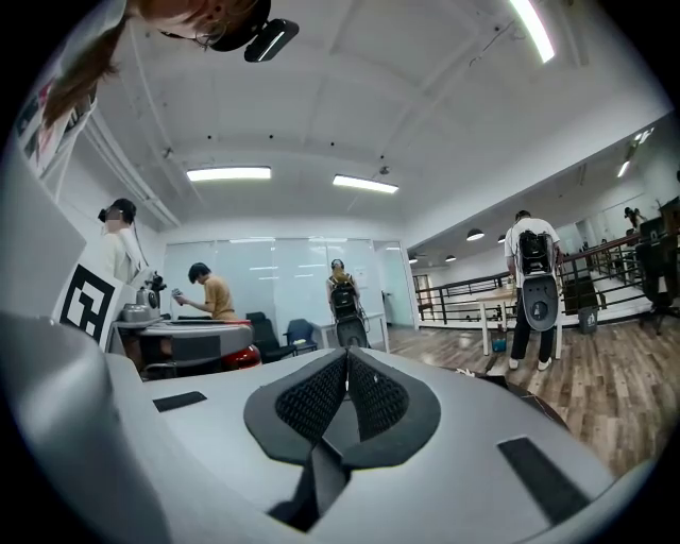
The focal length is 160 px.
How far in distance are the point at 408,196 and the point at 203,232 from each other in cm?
463.4

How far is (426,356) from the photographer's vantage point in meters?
2.021

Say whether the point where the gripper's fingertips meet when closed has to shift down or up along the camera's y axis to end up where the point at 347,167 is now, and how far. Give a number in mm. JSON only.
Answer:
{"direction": "up", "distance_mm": 2034}

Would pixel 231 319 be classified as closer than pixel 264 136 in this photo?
Yes

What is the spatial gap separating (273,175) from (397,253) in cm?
329.5

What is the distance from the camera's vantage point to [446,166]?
2612mm

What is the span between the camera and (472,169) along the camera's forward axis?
217.6 centimetres

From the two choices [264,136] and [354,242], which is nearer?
[264,136]

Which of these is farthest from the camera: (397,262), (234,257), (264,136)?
(397,262)

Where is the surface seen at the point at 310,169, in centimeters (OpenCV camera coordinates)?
(-73.8, -194.6, 275.4)

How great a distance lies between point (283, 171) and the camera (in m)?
2.669

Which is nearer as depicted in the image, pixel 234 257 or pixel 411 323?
pixel 234 257

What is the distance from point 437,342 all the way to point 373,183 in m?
2.908

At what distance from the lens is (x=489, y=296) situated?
155.7 cm

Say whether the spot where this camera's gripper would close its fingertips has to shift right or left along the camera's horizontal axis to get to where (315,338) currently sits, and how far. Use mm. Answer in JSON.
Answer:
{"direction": "left", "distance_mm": 590}

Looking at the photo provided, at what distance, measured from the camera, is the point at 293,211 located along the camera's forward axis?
3.140 meters

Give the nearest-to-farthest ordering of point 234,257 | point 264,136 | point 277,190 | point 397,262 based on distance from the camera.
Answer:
point 264,136 → point 234,257 → point 277,190 → point 397,262

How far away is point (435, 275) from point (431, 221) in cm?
306.9

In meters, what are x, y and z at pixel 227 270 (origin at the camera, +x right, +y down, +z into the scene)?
(-2.135, 0.006, 2.433)

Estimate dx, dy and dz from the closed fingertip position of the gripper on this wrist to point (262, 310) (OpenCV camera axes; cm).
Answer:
(-147.1, 64.9, 241.0)

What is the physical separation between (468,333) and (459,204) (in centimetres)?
243.6

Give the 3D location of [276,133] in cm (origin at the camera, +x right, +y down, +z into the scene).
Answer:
(-116.8, -221.6, 199.3)

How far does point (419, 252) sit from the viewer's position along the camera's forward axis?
17.612ft

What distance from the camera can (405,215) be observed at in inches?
156.30

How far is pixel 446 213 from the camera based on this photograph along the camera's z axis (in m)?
2.876

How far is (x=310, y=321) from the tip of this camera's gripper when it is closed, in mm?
2857

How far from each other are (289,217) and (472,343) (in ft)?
13.076
